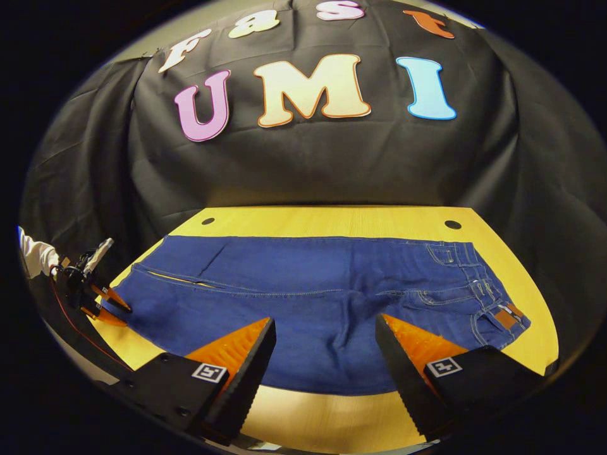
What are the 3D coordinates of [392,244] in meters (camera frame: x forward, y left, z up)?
(0.429, -0.201, -0.043)

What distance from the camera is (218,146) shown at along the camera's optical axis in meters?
0.661

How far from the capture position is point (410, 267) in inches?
13.87

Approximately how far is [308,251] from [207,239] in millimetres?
321

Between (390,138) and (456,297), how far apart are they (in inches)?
22.00

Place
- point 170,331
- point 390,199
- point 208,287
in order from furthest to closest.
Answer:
point 390,199 → point 208,287 → point 170,331

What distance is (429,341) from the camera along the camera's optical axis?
3.48 inches

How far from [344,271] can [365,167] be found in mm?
420

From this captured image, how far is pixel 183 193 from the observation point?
0.782 meters

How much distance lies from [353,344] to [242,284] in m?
0.239

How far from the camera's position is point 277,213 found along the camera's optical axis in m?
0.705

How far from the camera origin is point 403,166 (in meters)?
0.587

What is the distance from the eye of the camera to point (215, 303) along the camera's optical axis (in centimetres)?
32.6

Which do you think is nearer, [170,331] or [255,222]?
[170,331]

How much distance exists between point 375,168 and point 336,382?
649 millimetres

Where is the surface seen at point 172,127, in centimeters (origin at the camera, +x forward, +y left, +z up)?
(63.3, 57.5, 48.3)

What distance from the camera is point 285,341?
0.820 ft

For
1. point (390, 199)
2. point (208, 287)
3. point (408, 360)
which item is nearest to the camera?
point (408, 360)

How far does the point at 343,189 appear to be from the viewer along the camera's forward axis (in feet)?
2.210

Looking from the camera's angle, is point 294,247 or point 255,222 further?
point 255,222

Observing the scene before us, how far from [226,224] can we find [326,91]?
1.983 ft

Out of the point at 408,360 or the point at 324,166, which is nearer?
the point at 408,360

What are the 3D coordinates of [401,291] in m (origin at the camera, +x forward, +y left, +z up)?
(0.304, -0.167, -0.124)
